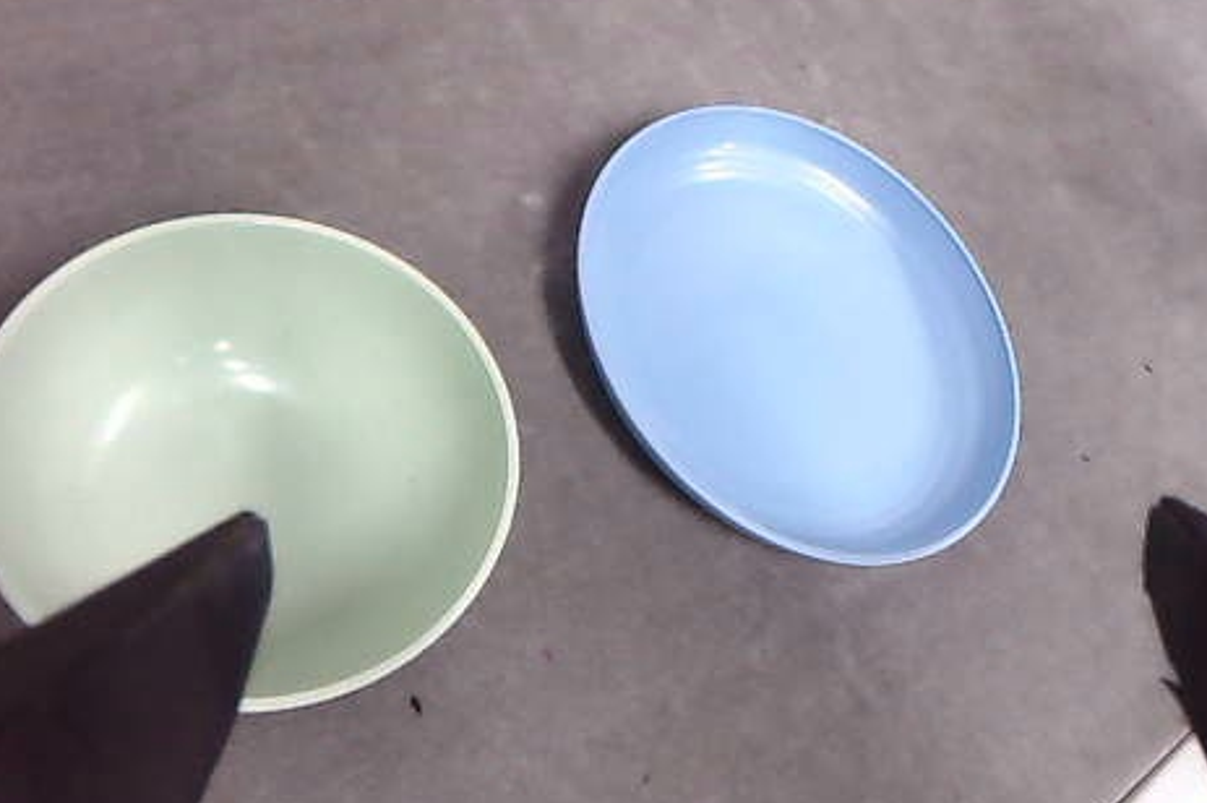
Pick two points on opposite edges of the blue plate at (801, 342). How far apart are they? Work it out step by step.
Actual size ~ 19.7 cm
Opposite edges: (631, 141), (965, 531)
Size in the image = sqrt((965 - 631)**2 + (531 - 141)**2) = 513 px
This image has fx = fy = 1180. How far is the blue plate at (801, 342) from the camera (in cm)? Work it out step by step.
Distance from the camera = focal length * actual size / size in the image = 1180 * 19.7 / 513 = 45.3 cm
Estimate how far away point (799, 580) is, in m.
0.427
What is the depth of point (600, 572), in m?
0.393
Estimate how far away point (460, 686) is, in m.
0.354
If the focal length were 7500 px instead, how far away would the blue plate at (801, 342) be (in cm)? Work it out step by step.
Distance from the camera = focal length * actual size / size in the image = 7500 * 19.7 / 513 = 288.0 cm
